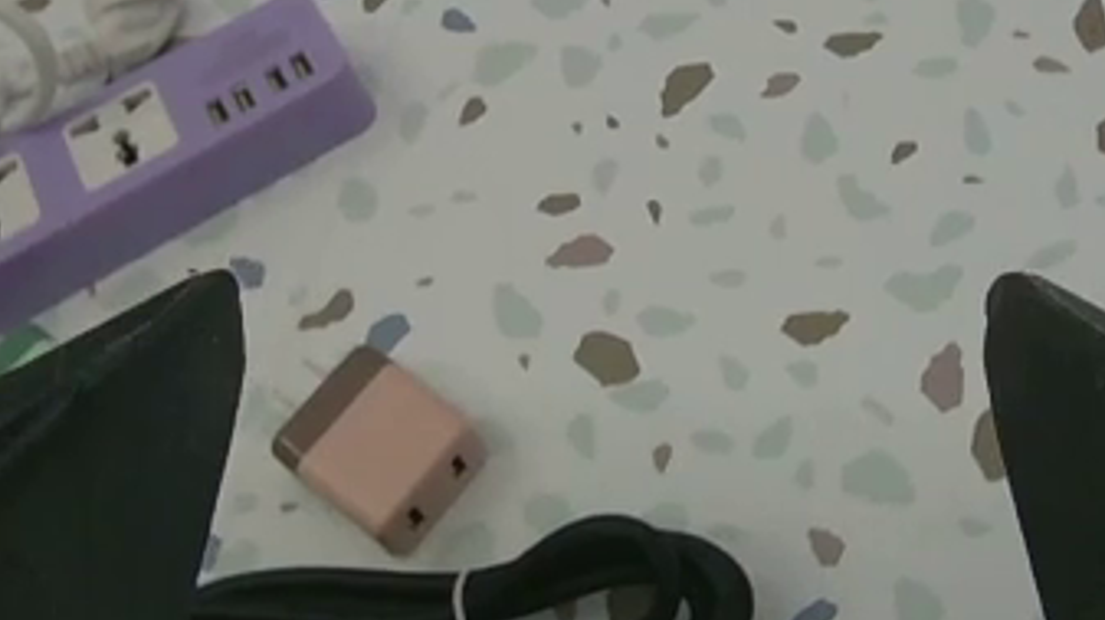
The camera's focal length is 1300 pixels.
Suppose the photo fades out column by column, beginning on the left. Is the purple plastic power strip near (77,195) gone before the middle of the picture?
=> Yes.
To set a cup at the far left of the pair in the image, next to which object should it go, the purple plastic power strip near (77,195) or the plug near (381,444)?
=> The purple plastic power strip.
